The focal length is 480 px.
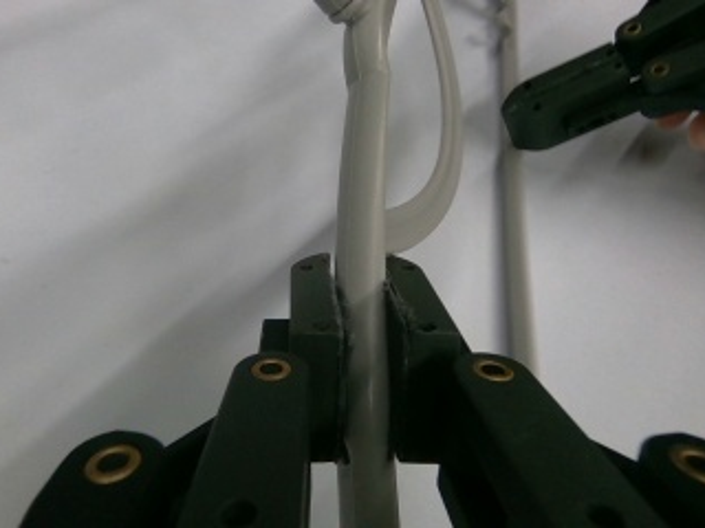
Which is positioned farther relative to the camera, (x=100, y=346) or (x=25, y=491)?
(x=100, y=346)

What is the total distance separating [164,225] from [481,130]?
0.146 metres

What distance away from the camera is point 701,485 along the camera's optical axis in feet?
0.185

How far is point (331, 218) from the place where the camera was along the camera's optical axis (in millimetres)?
176

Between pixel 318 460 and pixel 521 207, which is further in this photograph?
pixel 521 207

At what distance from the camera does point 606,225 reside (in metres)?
0.216

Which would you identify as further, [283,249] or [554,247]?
[554,247]

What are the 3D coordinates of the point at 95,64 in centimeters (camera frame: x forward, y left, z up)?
(17.8, 10.0, 7.8)

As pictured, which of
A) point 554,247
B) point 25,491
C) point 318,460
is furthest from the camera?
point 554,247

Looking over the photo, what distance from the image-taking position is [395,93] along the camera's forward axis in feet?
0.714

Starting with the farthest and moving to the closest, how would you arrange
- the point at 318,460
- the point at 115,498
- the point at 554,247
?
the point at 554,247
the point at 318,460
the point at 115,498

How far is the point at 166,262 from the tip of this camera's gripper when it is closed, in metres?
0.069

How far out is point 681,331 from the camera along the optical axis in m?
0.199

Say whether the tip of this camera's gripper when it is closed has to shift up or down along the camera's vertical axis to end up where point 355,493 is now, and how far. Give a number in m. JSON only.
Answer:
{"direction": "down", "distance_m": 0.032}

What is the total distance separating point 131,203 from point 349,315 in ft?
0.336

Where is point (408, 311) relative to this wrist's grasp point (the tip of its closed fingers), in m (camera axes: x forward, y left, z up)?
(-0.028, -0.010, -0.001)

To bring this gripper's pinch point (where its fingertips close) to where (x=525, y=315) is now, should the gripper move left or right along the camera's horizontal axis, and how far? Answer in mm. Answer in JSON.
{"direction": "right", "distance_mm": 63}

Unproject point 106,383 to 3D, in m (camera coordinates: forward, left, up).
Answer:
(0.128, 0.069, -0.034)

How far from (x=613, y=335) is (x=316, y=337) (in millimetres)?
151

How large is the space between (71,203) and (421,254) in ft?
0.401

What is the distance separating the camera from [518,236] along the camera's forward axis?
0.196 metres

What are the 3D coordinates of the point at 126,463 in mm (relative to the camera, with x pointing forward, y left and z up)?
(56, 28, -25)

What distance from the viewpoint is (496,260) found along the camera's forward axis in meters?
0.189

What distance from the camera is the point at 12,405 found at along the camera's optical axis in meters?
0.118

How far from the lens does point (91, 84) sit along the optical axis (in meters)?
0.173

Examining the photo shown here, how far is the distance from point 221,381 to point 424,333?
0.263 feet

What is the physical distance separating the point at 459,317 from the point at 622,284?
78 millimetres
